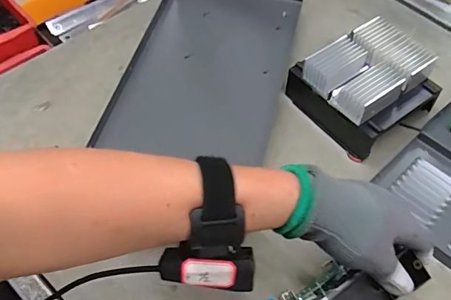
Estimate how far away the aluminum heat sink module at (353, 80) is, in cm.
50.0
